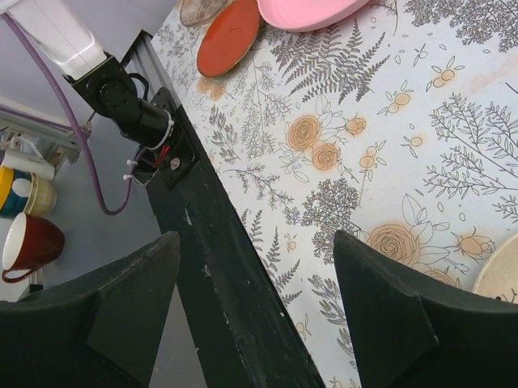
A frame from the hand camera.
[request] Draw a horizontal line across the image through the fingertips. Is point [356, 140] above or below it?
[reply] Above
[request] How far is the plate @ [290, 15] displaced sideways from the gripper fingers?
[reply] Right by 1.4 inches
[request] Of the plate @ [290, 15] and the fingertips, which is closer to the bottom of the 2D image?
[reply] The fingertips
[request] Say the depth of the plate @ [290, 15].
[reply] Around 14.8 inches
